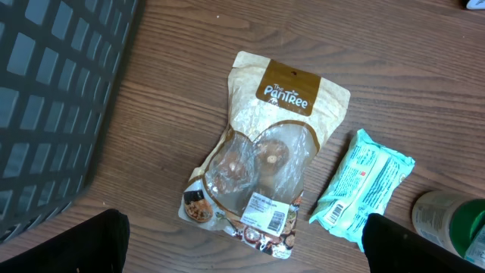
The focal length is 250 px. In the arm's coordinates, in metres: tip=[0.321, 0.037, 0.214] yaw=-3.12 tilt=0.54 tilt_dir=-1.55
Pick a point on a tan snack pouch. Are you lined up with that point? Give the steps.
Tan snack pouch: at (241, 198)
Where the gripper would land: (242, 180)
Offset right in the picture ≈ -0.001 m
Offset up in the picture ≈ -0.021 m
Picture right, in the arm's axes = (cos(yaw), sin(yaw)) = (cos(-3.12), sin(-3.12)) = (-1.000, -0.022)
Picture up, in the arm's axes = (-sin(yaw), cos(yaw)) = (0.022, -1.000)
Move = offset right * picture right + offset up * picture up = -0.001 * (-1.000, -0.022) + (-0.021) * (0.022, -1.000) = (0.001, 0.021) m
Target = tip + move = (0.321, 0.037) + (0.001, 0.021) = (0.322, 0.058) m
Distance to move = sqrt(0.001^2 + 0.021^2) = 0.021 m
Lined up (within 0.02 m)? 0.021 >= 0.02, so no
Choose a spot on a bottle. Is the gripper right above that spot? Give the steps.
Bottle: at (449, 213)
Where the gripper would land: (242, 180)
Offset right in the picture ≈ 0.217 m
Offset up in the picture ≈ -0.033 m
Picture right, in the arm's axes = (cos(yaw), sin(yaw)) = (cos(-3.12), sin(-3.12)) = (-1.000, -0.022)
Picture up, in the arm's axes = (-sin(yaw), cos(yaw)) = (0.022, -1.000)
Move = offset right * picture right + offset up * picture up = 0.217 * (-1.000, -0.022) + (-0.033) * (0.022, -1.000) = (-0.218, 0.028) m
Target = tip + move = (0.321, 0.037) + (-0.218, 0.028) = (0.103, 0.065) m
Distance to move = sqrt((-0.218)^2 + 0.028^2) = 0.220 m
Lined up (within 0.02 m)? 0.220 >= 0.02, so no
